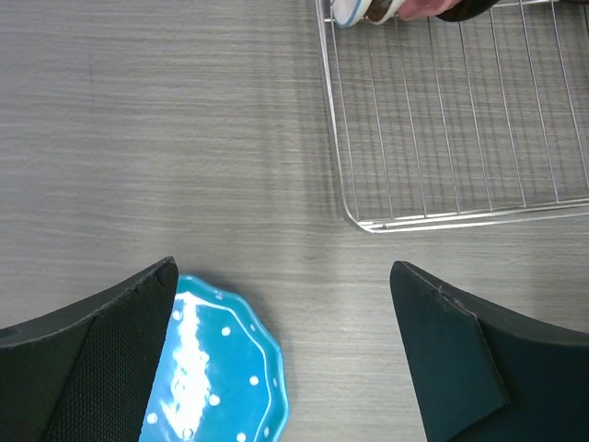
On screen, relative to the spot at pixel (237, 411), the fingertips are higher.
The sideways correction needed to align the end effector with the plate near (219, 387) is 6.2 cm left.
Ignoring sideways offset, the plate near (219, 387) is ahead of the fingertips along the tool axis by 0.8 cm.
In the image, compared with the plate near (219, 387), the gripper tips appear higher.
